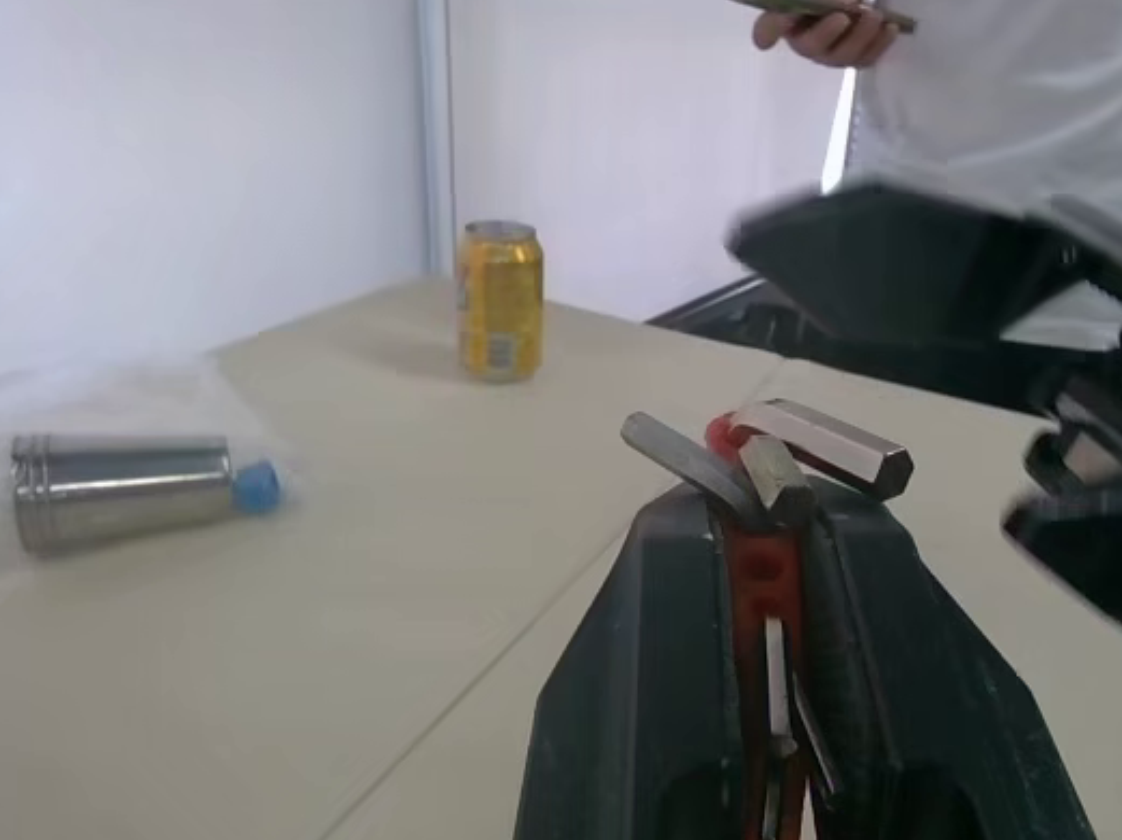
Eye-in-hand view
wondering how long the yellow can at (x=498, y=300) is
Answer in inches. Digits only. 4.7
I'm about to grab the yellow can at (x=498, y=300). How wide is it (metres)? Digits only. 0.062
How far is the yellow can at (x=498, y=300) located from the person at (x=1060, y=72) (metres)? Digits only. 0.591
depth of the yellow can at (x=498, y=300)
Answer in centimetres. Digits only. 63.1
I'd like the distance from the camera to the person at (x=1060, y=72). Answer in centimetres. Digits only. 81.0
